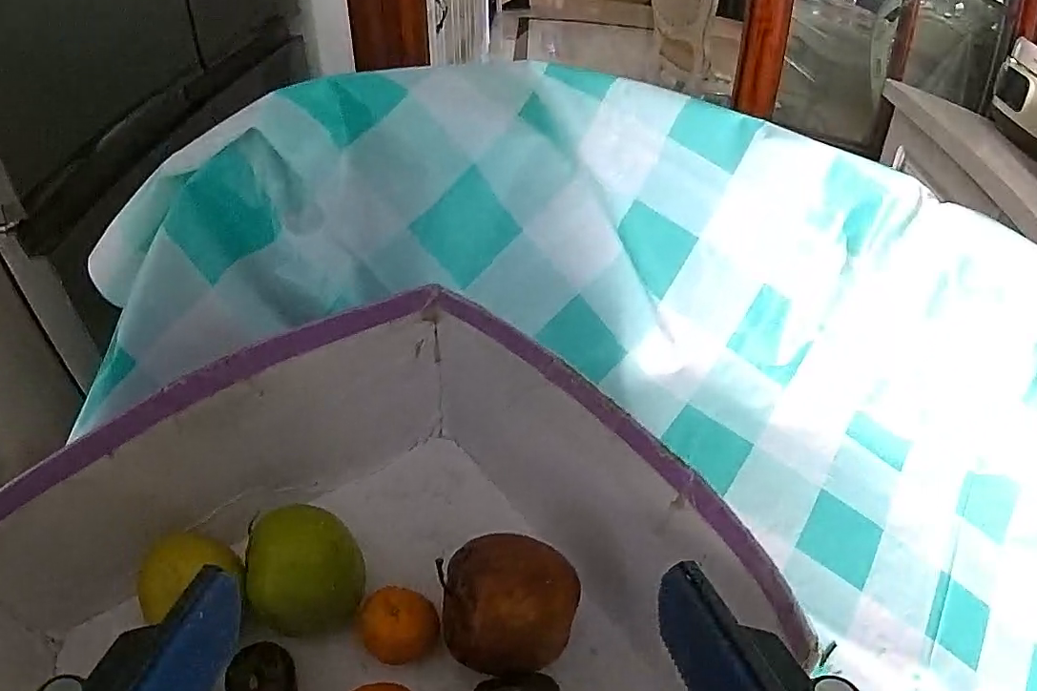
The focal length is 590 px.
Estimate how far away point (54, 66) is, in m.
0.364
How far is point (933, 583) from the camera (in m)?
0.277
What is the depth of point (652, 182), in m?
0.385
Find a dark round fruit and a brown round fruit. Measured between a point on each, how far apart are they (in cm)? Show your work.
Dark round fruit: at (263, 677), depth ≈ 24.7 cm
Brown round fruit: at (507, 591), depth ≈ 24.1 cm
Gap across the image ≈ 12.1 cm
Depth gap = 24.7 − 24.1 = 0.6 cm
Total distance = √(gap across the image² + depth gap²) = √(12.1² + 0.6²) = 12.1 cm
